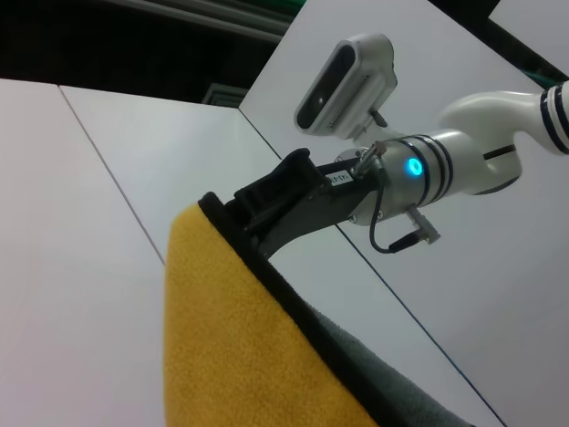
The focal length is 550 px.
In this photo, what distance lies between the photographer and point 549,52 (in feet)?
3.725

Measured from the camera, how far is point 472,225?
790 millimetres

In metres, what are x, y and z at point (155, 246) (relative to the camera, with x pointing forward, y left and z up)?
(0.663, 0.154, -0.040)

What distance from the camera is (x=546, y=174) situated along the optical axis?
2.403 ft

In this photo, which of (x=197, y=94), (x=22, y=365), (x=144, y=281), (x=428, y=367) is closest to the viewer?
(x=22, y=365)

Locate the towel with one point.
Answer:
(239, 359)

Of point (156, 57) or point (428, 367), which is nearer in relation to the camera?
point (428, 367)

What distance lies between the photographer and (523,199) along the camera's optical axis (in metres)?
0.750

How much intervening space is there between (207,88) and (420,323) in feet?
5.846

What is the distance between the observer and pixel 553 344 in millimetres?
731

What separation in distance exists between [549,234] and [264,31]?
1646mm

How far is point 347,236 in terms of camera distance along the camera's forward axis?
88.7cm

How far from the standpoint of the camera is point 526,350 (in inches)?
29.64

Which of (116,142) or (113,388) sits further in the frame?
(116,142)

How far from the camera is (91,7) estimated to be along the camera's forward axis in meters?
1.734

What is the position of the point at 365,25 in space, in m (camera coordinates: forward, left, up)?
(0.891, -0.128, 0.300)

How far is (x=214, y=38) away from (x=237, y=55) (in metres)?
0.174

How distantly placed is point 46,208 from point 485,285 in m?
0.576
